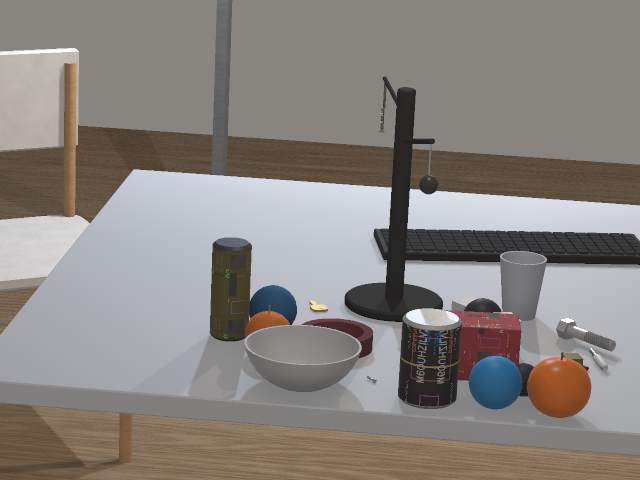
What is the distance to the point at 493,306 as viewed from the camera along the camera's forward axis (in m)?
2.565

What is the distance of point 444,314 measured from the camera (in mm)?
2338

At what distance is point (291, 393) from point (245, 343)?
0.285 feet

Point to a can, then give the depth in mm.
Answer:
(230,288), 2503 mm

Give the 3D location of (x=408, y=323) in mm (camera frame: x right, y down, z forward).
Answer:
(109, 103, 2308)

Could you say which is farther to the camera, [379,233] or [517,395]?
[379,233]

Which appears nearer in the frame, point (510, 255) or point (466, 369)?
point (466, 369)

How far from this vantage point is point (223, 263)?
2.495 m

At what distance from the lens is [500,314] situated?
246.1cm

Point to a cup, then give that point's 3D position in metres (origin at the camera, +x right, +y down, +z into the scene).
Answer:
(521, 282), at (0.286, 0.060, 2.645)

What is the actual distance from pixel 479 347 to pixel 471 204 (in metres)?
0.874

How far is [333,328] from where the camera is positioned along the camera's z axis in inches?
100.73

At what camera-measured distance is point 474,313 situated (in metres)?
2.460

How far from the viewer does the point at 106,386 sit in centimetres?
234.8

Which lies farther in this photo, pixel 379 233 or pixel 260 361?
pixel 379 233

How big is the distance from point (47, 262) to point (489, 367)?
1.847 metres

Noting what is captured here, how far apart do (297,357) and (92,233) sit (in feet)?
2.174

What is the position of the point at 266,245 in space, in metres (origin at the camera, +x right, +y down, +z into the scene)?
(-0.085, 0.009, 2.967)

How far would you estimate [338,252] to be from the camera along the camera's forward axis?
294.9cm
